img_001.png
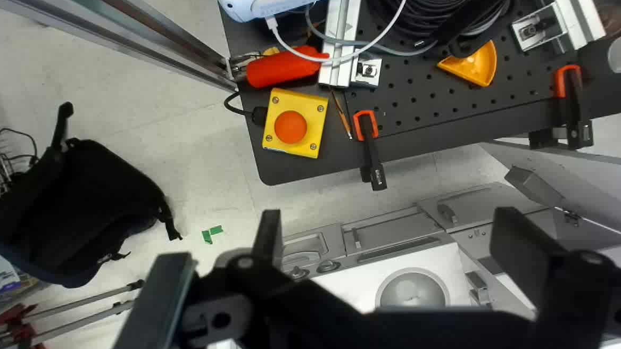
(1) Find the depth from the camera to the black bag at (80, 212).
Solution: Approximately 44.9 in.
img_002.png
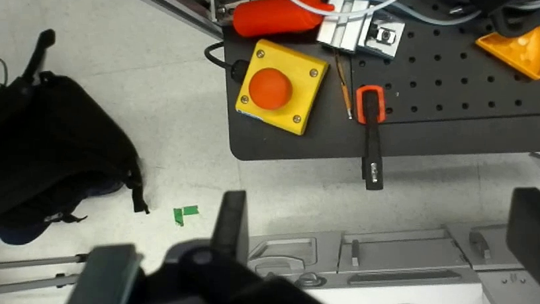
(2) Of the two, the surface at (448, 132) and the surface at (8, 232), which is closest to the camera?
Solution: The surface at (448, 132).
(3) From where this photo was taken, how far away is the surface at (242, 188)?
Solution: Approximately 53.8 in.
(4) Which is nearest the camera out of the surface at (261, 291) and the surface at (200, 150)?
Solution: The surface at (261, 291).
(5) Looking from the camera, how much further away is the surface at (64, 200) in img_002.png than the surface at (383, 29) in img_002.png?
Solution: Approximately 30.5 in.
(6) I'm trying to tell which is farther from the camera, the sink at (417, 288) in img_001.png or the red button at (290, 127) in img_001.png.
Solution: The sink.
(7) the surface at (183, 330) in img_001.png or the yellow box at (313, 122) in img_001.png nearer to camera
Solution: The surface at (183, 330) in img_001.png.
